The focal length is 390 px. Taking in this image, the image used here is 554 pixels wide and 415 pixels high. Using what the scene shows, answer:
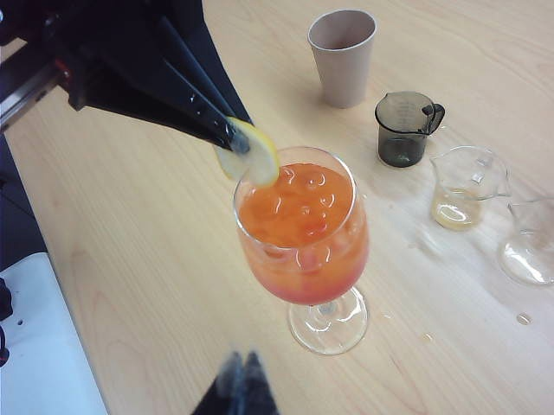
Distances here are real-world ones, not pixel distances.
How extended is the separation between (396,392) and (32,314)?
379mm

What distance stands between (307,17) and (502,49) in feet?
0.94

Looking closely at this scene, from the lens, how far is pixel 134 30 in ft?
0.52

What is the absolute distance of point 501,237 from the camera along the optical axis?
37.9 centimetres

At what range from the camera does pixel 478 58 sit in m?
0.51

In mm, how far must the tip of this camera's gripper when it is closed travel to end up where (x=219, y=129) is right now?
122

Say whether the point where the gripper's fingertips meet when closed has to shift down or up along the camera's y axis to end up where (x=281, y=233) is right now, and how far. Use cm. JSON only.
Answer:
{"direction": "up", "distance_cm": 2.2}

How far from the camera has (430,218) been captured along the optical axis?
0.40 metres

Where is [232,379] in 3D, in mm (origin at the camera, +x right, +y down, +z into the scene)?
(-11, 38, 85)

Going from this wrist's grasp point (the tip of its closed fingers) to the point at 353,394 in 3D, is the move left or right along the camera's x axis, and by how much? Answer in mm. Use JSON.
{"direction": "right", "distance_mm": 69}

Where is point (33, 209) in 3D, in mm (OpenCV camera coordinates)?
(-322, 4, 512)

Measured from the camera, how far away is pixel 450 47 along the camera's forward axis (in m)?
0.53

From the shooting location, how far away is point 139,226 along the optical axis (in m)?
0.47

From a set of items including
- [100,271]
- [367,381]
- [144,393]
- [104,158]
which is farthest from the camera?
[104,158]

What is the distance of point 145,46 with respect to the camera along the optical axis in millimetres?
163

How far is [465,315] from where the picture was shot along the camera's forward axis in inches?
13.69

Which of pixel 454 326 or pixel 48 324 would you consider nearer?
pixel 454 326

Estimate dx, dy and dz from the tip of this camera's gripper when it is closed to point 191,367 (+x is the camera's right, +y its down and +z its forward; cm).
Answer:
(-7.5, 11.3, 27.2)

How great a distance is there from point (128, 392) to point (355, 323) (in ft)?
0.72

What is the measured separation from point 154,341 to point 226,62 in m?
0.41

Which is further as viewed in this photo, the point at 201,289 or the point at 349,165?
the point at 349,165

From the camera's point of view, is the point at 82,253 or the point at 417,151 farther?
the point at 82,253

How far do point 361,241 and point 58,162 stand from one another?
19.57 inches

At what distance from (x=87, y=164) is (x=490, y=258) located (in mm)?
500

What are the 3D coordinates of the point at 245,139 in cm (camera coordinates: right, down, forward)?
(-1.8, -3.3, 19.5)

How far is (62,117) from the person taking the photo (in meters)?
0.60

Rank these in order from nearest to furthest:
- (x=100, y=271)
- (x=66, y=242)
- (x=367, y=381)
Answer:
(x=367, y=381) → (x=100, y=271) → (x=66, y=242)
